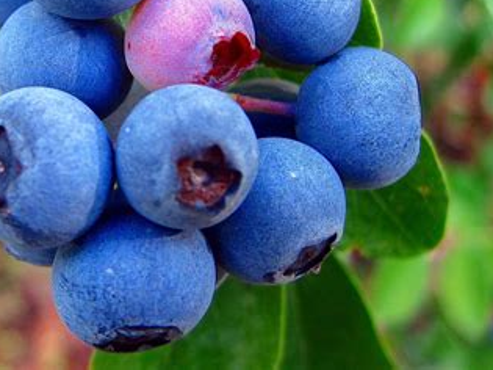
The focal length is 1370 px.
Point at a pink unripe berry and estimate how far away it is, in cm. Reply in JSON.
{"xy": [190, 35], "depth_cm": 13.0}
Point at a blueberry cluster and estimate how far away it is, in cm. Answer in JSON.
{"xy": [177, 102], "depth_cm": 12.1}
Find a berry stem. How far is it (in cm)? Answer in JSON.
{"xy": [265, 105], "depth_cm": 14.2}
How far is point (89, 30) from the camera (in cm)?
13.5
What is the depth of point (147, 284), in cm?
12.5
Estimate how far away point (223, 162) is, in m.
0.121
